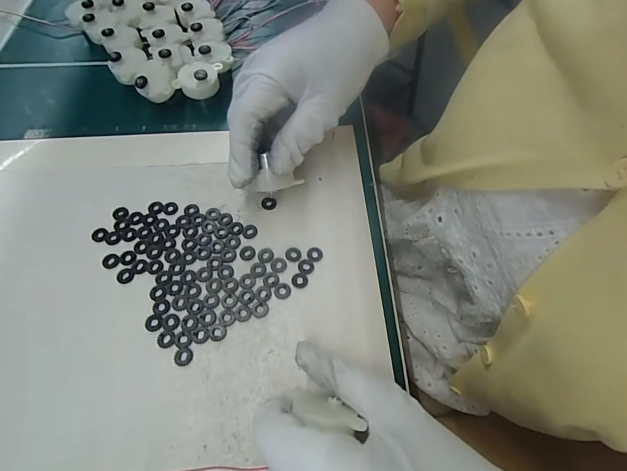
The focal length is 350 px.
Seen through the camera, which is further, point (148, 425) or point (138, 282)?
point (138, 282)

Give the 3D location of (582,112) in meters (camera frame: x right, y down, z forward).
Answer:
(0.121, -0.056, 0.156)

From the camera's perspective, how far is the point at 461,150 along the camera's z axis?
218 mm

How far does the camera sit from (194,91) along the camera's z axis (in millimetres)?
286

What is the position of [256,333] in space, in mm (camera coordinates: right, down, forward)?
(-35, 60, 212)

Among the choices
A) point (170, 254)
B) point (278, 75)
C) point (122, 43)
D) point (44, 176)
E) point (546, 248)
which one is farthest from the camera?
point (122, 43)

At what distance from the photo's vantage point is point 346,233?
24.8 centimetres

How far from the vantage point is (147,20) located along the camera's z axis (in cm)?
32.3

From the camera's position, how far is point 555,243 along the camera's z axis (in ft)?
0.58

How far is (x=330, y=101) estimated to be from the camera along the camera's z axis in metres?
0.23

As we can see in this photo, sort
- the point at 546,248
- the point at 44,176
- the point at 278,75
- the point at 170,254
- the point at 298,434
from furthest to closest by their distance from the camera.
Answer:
the point at 44,176, the point at 170,254, the point at 278,75, the point at 546,248, the point at 298,434

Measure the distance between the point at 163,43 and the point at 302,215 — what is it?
0.675 feet

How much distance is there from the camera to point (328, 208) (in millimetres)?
259

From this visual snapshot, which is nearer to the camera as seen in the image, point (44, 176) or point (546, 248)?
point (546, 248)

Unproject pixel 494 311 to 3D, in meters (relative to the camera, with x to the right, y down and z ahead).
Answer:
(0.119, 0.050, 0.228)

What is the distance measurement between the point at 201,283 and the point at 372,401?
127 mm

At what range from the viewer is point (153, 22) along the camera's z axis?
0.32m

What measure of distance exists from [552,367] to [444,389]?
0.15 m

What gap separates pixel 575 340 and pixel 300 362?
138 mm

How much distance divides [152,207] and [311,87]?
0.464 ft

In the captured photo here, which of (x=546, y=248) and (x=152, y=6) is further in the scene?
(x=152, y=6)

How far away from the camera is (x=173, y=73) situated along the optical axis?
288 millimetres
